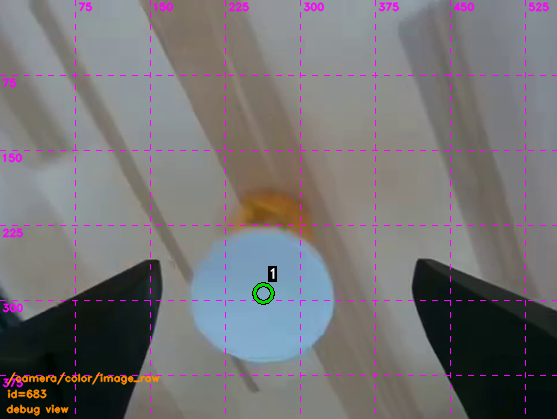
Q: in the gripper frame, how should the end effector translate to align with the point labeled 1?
Left: 8 mm, down: 11 mm.
